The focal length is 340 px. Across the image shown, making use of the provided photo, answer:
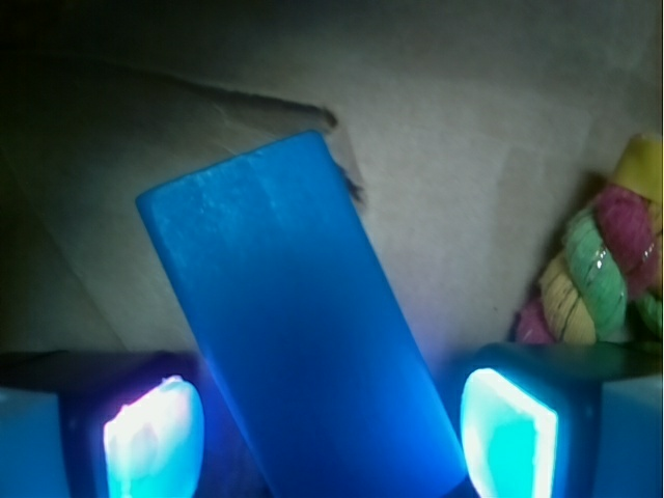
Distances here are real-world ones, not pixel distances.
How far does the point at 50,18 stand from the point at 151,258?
6.0 centimetres

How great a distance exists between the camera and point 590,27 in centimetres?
6.9

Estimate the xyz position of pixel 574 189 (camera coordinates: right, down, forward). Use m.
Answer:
(0.054, -0.014, 0.068)

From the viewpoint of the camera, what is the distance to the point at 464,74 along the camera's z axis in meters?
0.069

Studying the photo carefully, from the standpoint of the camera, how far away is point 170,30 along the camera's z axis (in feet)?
0.223

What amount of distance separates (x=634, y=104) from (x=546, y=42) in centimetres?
2.5

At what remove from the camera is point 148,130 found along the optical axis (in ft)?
0.222

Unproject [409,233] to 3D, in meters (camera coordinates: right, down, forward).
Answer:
(0.018, -0.004, 0.068)

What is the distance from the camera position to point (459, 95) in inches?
2.70

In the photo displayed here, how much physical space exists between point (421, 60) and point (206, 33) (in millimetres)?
45

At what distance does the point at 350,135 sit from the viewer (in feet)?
0.222

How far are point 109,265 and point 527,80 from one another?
0.311 ft

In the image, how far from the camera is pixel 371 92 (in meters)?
0.068

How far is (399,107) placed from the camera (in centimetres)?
6.8

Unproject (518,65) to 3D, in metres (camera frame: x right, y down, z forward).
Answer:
(0.043, -0.040, 0.069)

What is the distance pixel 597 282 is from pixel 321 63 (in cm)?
6.8

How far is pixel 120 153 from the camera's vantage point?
0.221 feet
